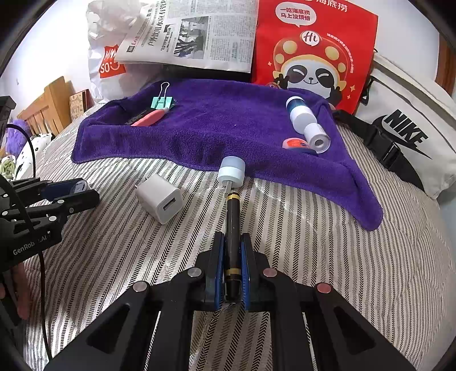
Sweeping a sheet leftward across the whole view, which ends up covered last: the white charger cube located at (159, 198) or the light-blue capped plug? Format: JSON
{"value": "the white charger cube"}
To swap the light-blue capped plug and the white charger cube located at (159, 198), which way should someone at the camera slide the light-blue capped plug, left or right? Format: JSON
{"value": "left"}
